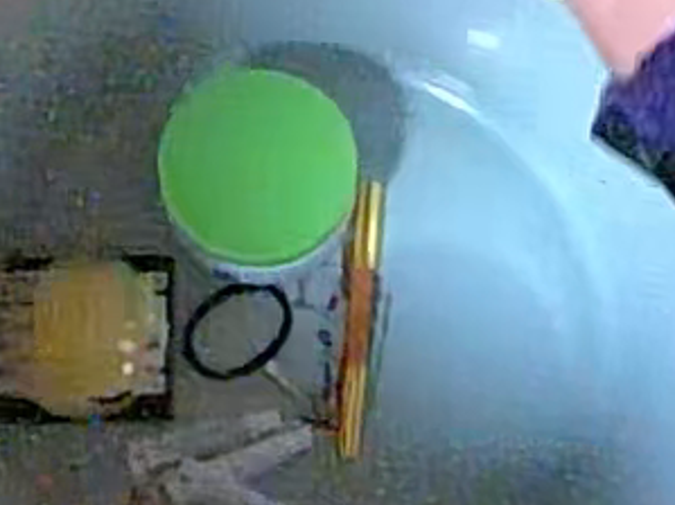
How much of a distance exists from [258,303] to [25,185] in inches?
5.00

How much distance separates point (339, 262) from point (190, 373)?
0.093 metres

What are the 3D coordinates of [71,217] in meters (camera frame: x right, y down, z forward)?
(-0.130, -0.017, 0.685)

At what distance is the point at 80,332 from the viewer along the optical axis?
2.214ft

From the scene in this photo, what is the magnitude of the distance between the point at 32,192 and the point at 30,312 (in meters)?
0.058

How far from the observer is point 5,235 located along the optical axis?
2.206ft

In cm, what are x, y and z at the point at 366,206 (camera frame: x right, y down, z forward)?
(1.5, -2.3, 71.0)

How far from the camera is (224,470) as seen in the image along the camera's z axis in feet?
2.204

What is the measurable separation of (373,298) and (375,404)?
0.052 meters

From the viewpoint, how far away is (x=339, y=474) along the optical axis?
675 mm

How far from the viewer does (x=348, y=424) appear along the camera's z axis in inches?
26.90

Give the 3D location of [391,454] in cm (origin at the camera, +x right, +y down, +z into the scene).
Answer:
(2.6, 9.8, 68.2)

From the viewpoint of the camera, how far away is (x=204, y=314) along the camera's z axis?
27.38 inches

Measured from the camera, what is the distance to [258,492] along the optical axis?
66.8 centimetres

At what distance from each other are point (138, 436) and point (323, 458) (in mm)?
89

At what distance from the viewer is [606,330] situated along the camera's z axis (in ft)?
2.270

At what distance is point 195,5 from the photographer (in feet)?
2.313
